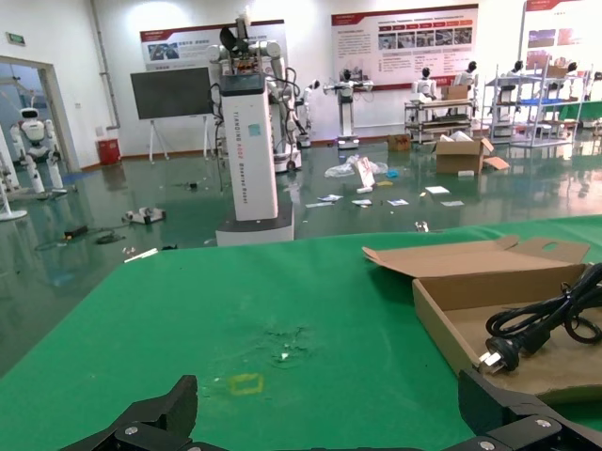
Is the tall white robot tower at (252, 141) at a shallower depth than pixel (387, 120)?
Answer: yes
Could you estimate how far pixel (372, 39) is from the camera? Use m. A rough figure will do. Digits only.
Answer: 5.94
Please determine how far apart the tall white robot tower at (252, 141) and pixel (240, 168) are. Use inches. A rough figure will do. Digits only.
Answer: 8
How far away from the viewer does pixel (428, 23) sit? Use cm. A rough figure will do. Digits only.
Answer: 583
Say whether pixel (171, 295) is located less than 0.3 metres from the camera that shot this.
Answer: no
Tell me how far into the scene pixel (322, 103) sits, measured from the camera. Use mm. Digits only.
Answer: 6179
